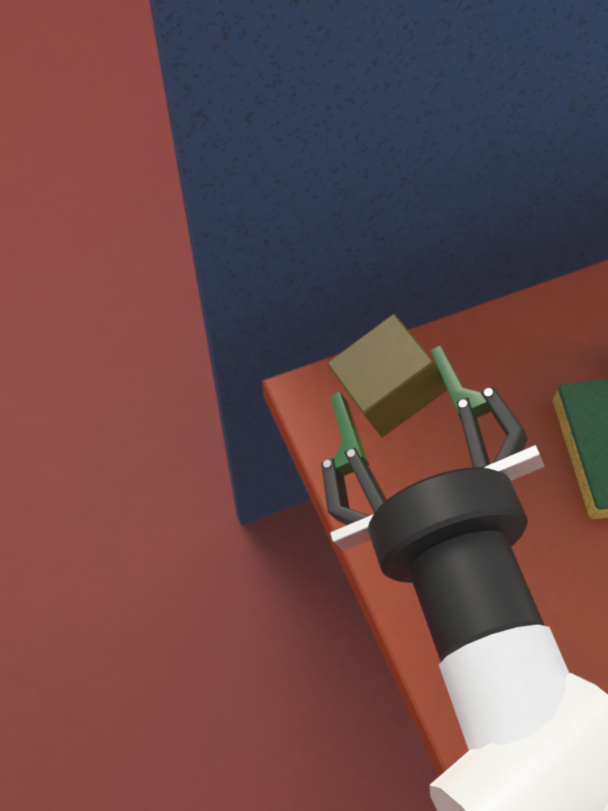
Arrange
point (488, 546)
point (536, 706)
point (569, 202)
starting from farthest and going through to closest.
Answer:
1. point (569, 202)
2. point (488, 546)
3. point (536, 706)

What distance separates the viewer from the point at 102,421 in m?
1.414

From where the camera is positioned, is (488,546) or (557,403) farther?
(557,403)

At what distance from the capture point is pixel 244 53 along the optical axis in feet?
2.067

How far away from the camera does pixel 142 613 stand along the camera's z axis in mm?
1253

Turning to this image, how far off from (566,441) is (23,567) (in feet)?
2.883

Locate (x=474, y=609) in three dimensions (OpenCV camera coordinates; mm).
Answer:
(81, 97, 415)

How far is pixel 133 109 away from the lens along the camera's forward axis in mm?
1785

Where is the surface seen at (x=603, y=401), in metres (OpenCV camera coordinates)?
(0.240, -0.003, 0.702)

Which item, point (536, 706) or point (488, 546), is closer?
point (536, 706)

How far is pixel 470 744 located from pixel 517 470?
14.0 centimetres

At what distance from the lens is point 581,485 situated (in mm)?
684

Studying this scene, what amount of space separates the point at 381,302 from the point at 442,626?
59.0cm

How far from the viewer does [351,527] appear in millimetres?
476

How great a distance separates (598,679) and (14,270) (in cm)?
127.8

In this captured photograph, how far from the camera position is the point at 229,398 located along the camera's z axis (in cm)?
100.9

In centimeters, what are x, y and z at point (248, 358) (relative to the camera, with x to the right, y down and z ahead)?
(-6.1, -5.1, 95.6)

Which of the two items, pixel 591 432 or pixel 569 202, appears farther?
pixel 569 202

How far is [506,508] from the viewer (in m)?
0.435

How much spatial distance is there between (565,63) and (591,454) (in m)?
0.352

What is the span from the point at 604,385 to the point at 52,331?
3.441ft

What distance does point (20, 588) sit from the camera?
1.273 metres

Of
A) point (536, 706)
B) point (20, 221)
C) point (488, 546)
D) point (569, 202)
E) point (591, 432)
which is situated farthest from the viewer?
point (20, 221)
